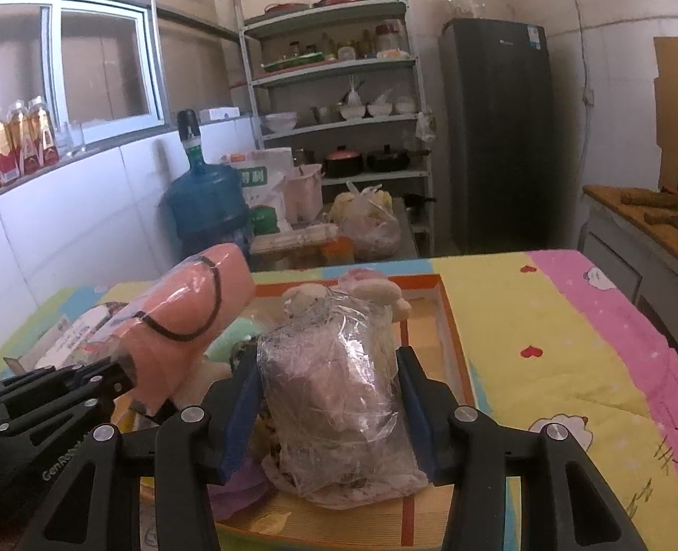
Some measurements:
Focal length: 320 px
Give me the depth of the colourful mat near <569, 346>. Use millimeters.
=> 209 millimeters
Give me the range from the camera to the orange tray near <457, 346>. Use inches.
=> 8.0 inches
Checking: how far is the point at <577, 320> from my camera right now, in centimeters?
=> 23.2 centimeters
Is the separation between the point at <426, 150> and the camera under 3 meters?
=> Yep
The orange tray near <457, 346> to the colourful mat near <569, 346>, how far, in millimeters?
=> 113 millimeters
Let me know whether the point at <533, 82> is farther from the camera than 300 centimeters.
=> Nope
